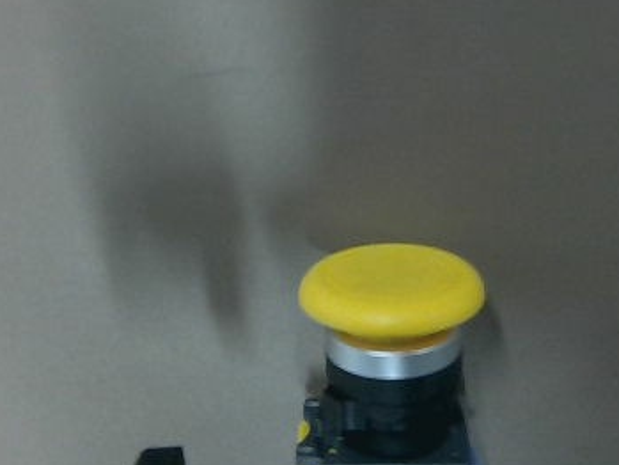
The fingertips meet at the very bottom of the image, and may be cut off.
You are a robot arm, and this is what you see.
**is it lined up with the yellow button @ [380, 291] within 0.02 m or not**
No.

